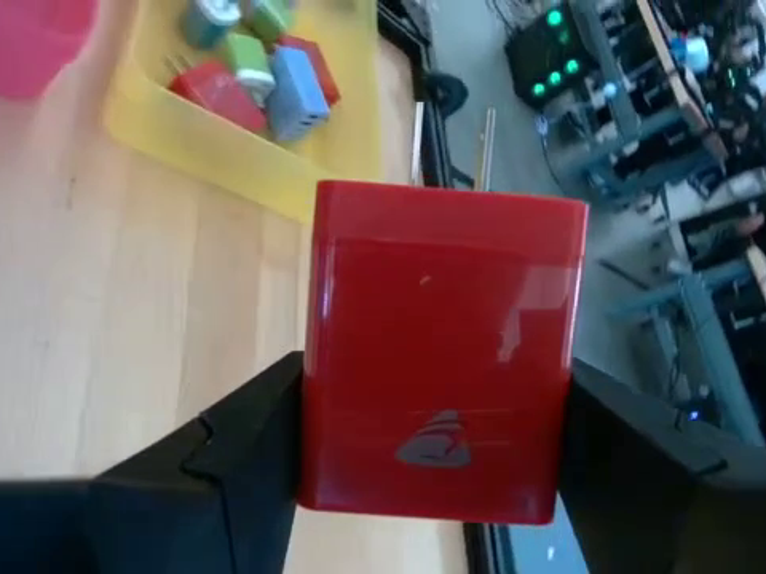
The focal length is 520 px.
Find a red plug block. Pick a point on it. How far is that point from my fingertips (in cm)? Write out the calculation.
Where the fingertips would meet: pixel (429, 374), depth ≈ 10.9 cm
Red plug block: pixel (206, 85), depth ≈ 34.9 cm
Forward = object depth − fingertip depth = 34.9 − 10.9 = 24.0 cm
Right of the fingertips ≈ -12.7 cm
Down from the fingertips ≈ -15.4 cm
Distance = √(forward² + right² + down²) = √(24.0² + (-12.7)² + (-15.4)²) = 31.2 cm
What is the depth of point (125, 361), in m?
0.276
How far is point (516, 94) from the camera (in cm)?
331.6
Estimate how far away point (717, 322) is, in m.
2.571
